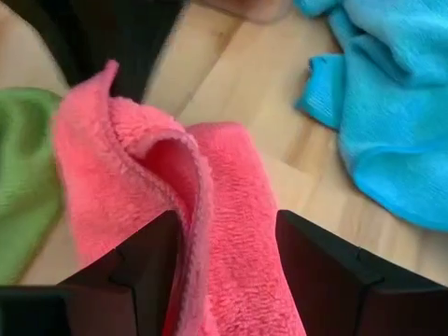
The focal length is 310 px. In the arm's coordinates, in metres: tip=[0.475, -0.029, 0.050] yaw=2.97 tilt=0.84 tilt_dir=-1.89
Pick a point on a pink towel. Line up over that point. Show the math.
Pink towel: at (219, 215)
Going straight down, the gripper lands at: (214, 241)
Error right in the picture ≈ 0.003 m
Error up in the picture ≈ 0.013 m
Picture right, in the arm's axes = (cos(yaw), sin(yaw)) = (cos(2.97), sin(2.97)) = (-0.985, 0.171)
Picture up, in the arm's axes = (-sin(yaw), cos(yaw)) = (-0.171, -0.985)
Move = error right * picture right + error up * picture up = 0.003 * (-0.985, 0.171) + 0.013 * (-0.171, -0.985) = (-0.005, -0.012) m
New position = tip + move = (0.475, -0.029) + (-0.005, -0.012) = (0.470, -0.041) m
Distance to move = sqrt((-0.005)^2 + (-0.012)^2) = 0.013 m
Lined up before the move (within 0.02 m)? 0.013 < 0.02, so yes
